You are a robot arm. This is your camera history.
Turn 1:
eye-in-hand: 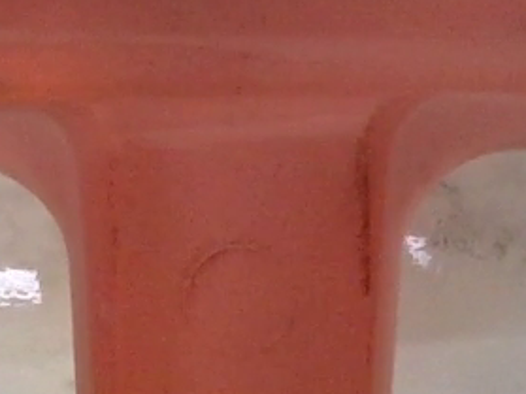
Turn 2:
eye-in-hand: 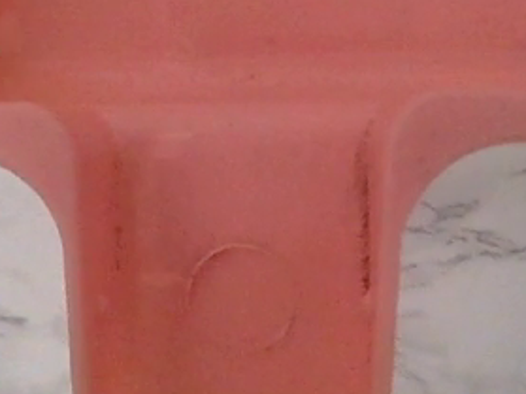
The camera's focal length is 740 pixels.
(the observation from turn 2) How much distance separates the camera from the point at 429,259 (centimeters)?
23.6 cm.

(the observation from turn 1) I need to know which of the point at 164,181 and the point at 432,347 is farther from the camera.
The point at 432,347.

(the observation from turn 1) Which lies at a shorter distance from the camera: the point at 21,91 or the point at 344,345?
The point at 344,345.

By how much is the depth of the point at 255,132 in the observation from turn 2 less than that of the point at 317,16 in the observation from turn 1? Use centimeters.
3.0 cm.

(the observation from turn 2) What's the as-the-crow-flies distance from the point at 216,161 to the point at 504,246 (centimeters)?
19.1 cm.

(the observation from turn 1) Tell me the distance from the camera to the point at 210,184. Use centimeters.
6.4 cm.

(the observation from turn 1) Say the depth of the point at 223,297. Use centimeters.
6.4 cm.

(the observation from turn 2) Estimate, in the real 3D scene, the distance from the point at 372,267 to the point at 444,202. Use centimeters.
18.3 cm.

